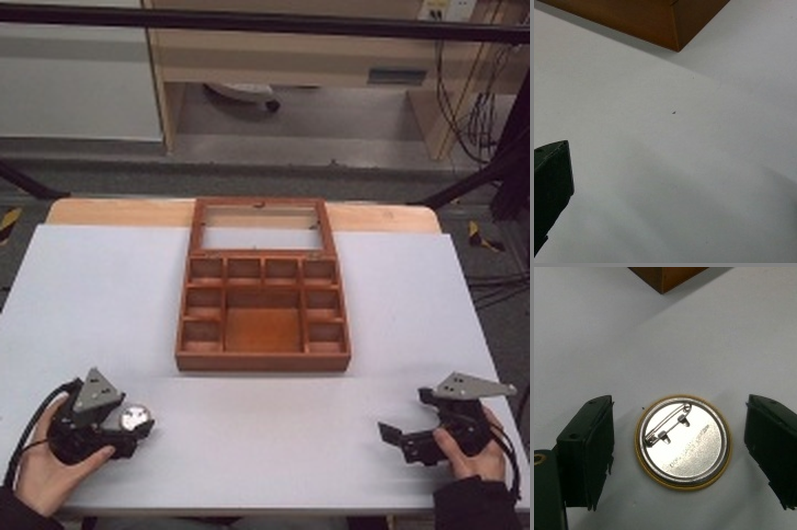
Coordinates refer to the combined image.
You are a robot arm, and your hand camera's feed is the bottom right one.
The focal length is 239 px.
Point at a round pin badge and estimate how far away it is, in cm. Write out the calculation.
Pixel: (683, 442)
Edge pixels: (683, 395), (683, 490)
Size in pixels = 490 − 395 = 95 px
Real size ≈ 4.5 cm
Depth = focal length × real size ÷ size in pixels = 239 × 4.5 ÷ 95 = 11.3 cm
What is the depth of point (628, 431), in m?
0.115
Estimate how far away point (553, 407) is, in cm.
12.0
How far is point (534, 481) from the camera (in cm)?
5.4
